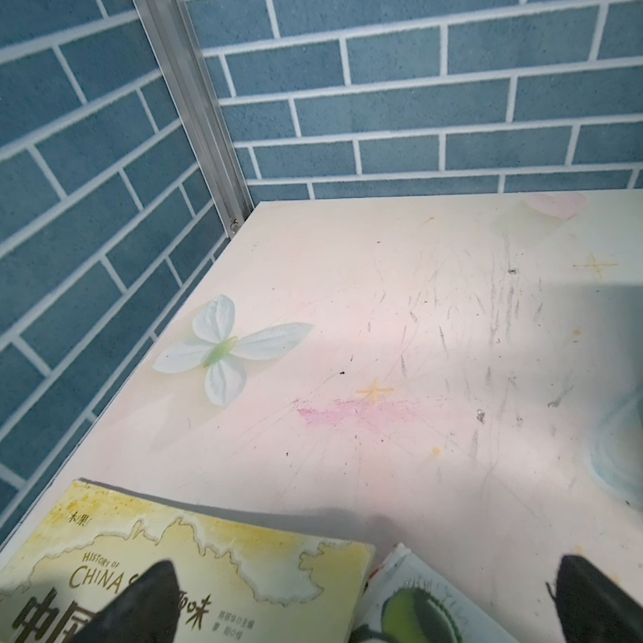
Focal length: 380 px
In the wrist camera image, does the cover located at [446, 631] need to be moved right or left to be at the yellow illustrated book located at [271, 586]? left
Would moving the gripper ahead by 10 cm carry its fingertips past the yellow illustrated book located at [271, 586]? yes
